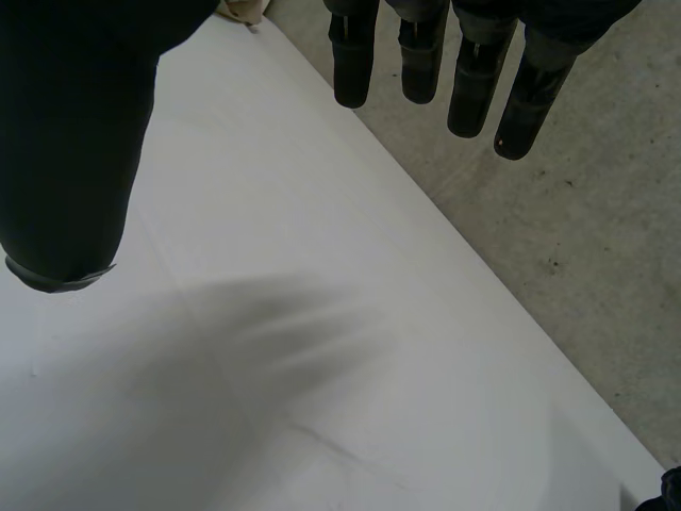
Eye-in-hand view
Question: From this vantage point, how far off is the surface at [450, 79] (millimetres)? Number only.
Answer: 687

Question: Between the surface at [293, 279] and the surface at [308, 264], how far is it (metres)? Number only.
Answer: 0.029

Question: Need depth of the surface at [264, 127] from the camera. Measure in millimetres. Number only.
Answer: 462

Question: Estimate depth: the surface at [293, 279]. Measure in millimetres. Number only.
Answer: 305

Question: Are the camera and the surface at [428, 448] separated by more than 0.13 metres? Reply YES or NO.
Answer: YES

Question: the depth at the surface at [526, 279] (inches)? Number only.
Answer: 25.1

